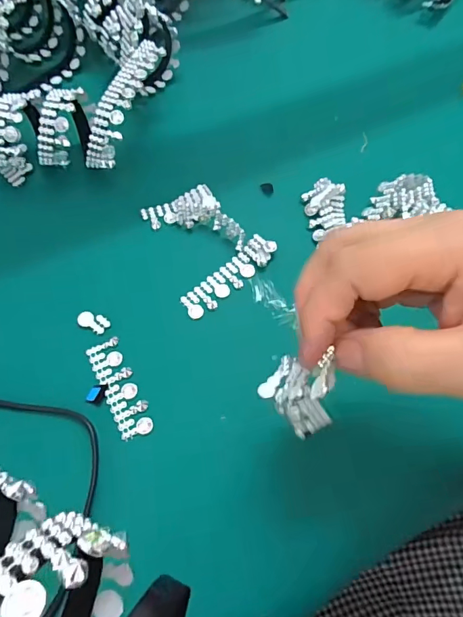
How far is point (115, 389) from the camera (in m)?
0.273
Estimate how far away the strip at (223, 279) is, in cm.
31.5
